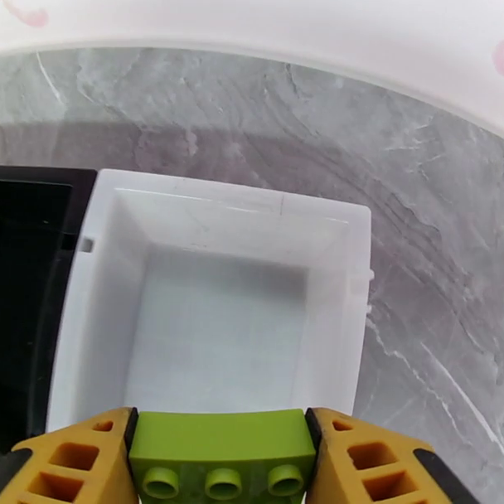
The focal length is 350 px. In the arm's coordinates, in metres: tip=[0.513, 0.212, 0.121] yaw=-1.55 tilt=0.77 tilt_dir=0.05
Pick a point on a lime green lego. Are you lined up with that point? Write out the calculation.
Lime green lego: pixel (222, 446)
Where the gripper would land if lowered vertically: (226, 426)
Offset right in the image ≈ -0.001 m
Offset up in the image ≈ -0.001 m
Image right, in the arm's axes = (cos(yaw), sin(yaw)) = (cos(-1.55), sin(-1.55)) = (0.021, -1.000)
Image up, in the arm's axes = (-sin(yaw), cos(yaw)) = (1.000, 0.021)
Move = offset right × image right + offset up × image up = -0.001 × (0.021, -1.000) + (-0.001) × (1.000, 0.021) = (-0.001, 0.001) m
New position = tip + move = (0.513, 0.212) + (-0.001, 0.001) = (0.512, 0.213) m
Distance to move = √((-0.001)² + 0.001²) = 0.001 m
Lined up (within 0.02 m)? 0.001 < 0.02, so yes
